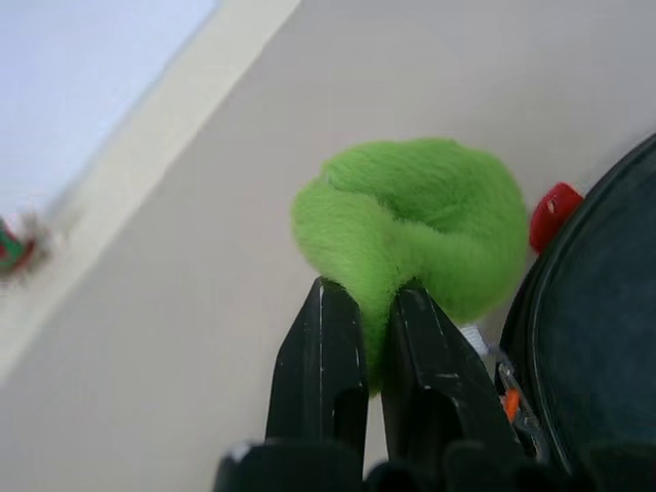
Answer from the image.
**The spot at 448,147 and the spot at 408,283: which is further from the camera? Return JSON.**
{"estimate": "spot at 448,147"}

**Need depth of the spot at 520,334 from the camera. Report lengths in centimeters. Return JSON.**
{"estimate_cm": 14.7}

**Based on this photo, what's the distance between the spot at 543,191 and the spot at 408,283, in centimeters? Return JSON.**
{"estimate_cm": 13.0}

